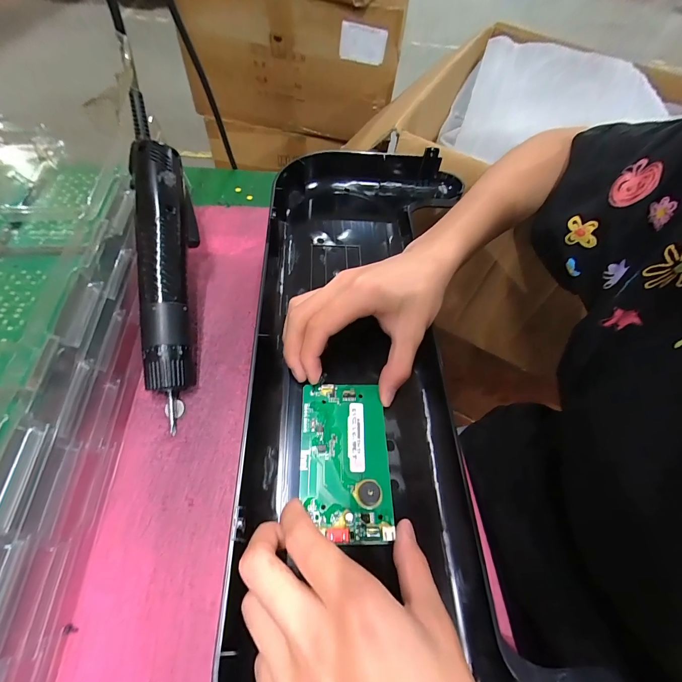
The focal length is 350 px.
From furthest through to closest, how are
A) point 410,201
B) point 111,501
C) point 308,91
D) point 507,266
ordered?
1. point 308,91
2. point 507,266
3. point 410,201
4. point 111,501

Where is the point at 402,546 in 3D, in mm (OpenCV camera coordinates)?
(36, 120, 203)

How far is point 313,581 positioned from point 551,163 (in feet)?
1.255

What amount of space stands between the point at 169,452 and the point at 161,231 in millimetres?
161

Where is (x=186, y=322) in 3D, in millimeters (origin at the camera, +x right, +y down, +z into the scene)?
(-118, -14, 264)

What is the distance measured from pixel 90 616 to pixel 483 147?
0.590 m

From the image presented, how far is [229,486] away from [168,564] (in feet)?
0.172

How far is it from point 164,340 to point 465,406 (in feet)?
2.334

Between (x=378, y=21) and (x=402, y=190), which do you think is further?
(x=378, y=21)

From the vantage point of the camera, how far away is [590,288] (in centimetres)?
32.3

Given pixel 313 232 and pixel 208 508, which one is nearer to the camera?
pixel 208 508

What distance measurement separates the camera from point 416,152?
0.463 meters

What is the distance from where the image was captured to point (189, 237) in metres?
0.286

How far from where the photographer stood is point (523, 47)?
39.7cm

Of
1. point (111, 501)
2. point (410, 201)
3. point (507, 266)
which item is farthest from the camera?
point (507, 266)

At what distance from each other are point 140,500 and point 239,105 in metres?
1.042

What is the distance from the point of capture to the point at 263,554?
0.564 ft

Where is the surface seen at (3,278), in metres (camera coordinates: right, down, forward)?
(-0.237, -0.044, 0.245)

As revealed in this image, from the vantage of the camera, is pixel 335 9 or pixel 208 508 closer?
pixel 208 508

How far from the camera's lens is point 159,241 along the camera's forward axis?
259 mm

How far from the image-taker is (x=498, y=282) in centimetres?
49.3

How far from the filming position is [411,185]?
0.410 metres

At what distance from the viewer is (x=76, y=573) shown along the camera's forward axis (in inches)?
7.90
